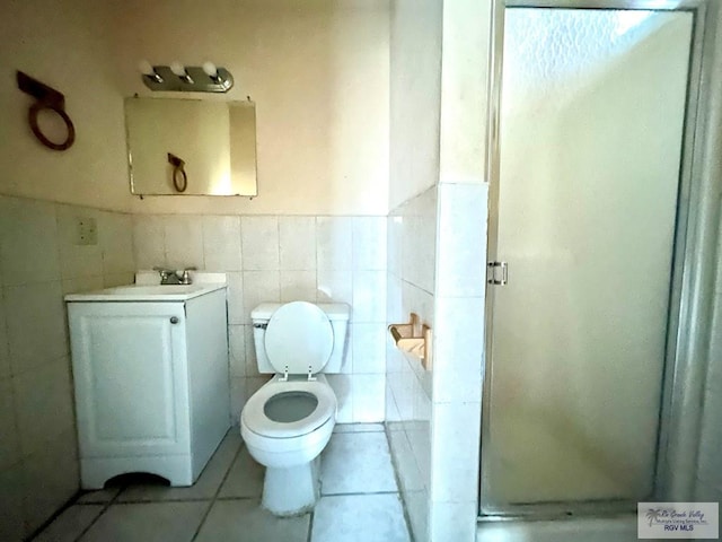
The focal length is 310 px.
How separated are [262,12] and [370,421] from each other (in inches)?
91.8

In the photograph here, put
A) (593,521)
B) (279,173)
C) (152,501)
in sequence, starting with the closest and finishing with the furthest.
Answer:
(593,521) → (152,501) → (279,173)

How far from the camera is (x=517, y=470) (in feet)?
3.44

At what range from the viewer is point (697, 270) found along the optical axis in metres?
0.98

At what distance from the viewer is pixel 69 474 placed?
50.7 inches

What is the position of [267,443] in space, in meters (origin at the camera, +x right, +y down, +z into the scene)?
(-0.33, 0.62, 1.11)

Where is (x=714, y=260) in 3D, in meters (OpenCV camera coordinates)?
(1.10, -0.03, 0.96)

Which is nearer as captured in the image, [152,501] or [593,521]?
[593,521]

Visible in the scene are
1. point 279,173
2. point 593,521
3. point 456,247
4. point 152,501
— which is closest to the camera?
point 456,247

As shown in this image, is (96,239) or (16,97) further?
(96,239)

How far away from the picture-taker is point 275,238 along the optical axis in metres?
1.75

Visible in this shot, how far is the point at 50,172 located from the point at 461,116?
1.61m

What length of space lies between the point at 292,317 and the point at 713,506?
1.67 meters

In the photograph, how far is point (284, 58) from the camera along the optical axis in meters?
1.66

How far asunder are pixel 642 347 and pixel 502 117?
35.2 inches

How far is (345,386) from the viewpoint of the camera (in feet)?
5.98

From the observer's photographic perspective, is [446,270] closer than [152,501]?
Yes

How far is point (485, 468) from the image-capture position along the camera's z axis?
1.01m

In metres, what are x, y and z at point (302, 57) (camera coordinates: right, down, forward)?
(-0.31, -1.15, 1.66)

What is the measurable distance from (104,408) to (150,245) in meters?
0.83

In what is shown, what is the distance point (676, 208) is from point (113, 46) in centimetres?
255

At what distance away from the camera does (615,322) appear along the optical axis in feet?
3.39

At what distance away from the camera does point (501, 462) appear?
3.42 feet
